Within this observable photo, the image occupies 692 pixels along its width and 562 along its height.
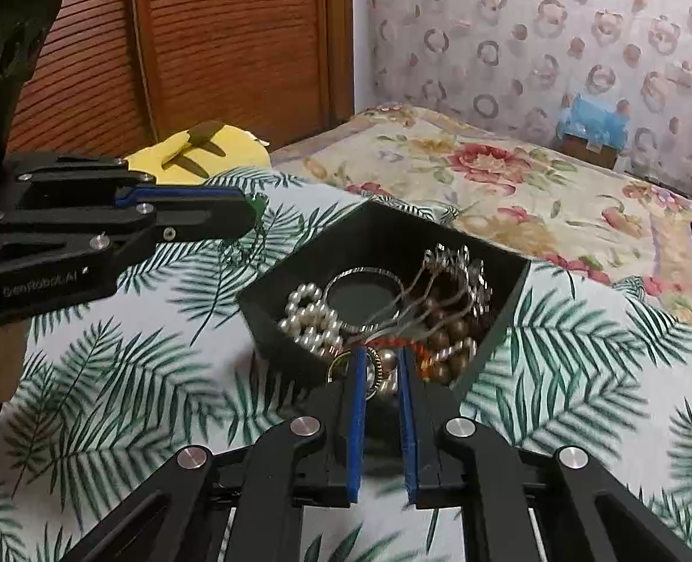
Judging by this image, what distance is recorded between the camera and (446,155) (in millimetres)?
1107

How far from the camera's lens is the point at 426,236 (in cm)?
24.6

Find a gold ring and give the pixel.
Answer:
[378, 371]

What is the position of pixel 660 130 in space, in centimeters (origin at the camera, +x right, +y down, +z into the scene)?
(158.8, -76.5, 122.1)

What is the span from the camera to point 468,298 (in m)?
0.219

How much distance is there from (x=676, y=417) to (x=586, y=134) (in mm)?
1823

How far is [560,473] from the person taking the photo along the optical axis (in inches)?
2.35

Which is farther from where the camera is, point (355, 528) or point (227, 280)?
point (227, 280)

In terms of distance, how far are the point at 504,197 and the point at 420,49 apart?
4.755ft

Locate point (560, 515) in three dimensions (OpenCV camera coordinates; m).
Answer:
(0.042, 0.049, 0.054)

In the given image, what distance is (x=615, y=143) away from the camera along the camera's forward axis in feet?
4.466

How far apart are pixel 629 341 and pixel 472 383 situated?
0.444 feet

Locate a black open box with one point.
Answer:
(509, 293)

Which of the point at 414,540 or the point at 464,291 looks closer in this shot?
the point at 414,540

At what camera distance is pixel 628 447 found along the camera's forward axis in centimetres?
15.4

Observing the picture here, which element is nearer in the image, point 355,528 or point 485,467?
point 485,467

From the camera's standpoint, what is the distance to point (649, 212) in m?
0.826

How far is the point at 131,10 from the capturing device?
0.588 meters

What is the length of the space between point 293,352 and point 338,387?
0.293 feet
